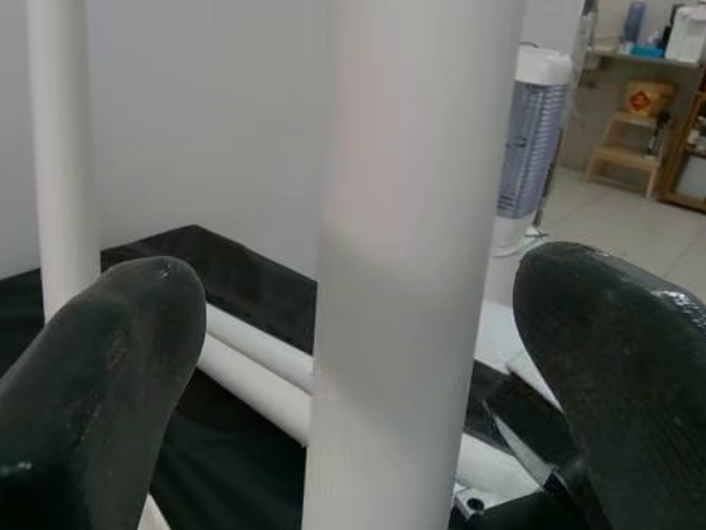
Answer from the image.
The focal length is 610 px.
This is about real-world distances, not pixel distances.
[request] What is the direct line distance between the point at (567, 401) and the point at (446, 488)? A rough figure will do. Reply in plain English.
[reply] Measured point to point, the point at (567, 401) and the point at (446, 488) are 0.05 metres apart.
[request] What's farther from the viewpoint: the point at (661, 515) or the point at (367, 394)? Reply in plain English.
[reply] Of the point at (661, 515) and the point at (367, 394), the more distant from the viewpoint is the point at (367, 394).
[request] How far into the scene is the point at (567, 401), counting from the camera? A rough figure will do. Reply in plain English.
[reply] The camera is separated from the point at (567, 401) by 0.09 metres.
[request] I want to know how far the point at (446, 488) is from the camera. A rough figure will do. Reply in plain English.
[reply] From where the picture was taken, the point at (446, 488) is about 0.13 metres away.
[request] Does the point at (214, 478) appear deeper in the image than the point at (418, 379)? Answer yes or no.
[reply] yes
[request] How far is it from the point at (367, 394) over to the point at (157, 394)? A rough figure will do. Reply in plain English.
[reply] A string stretched from the point at (367, 394) to the point at (157, 394) would measure 0.05 metres.
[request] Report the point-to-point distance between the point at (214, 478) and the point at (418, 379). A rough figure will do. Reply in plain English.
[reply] From the point at (214, 478) to the point at (418, 379) it is 0.36 metres.
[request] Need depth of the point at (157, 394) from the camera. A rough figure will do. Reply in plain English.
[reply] The distance between the lens and the point at (157, 394) is 0.08 metres.
